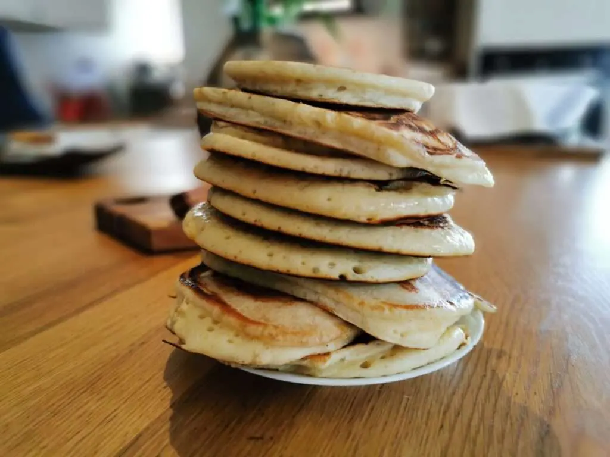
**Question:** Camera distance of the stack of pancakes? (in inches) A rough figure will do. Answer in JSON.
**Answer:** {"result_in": 13}

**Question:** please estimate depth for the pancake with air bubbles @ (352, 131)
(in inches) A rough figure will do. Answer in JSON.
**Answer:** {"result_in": 13}

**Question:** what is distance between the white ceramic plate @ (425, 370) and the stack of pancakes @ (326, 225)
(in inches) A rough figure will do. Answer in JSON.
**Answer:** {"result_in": 3}

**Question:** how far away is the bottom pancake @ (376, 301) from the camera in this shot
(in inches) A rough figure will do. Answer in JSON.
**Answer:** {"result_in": 13}

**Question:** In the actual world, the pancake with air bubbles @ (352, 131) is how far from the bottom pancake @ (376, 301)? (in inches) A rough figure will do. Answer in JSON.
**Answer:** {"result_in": 3}

